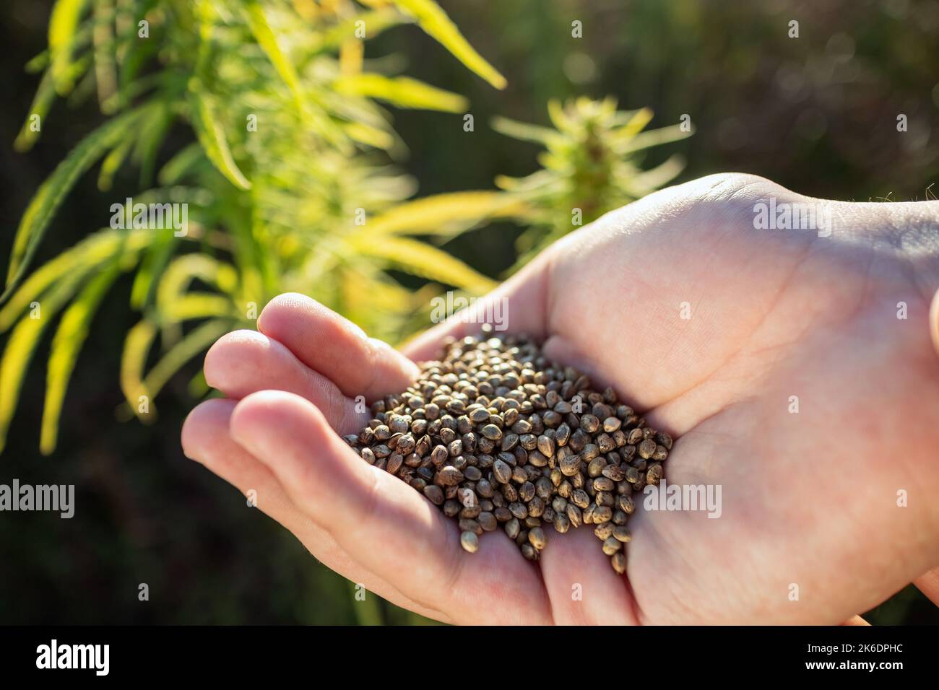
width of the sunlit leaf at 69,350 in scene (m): 0.009
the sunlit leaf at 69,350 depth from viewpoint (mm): 352
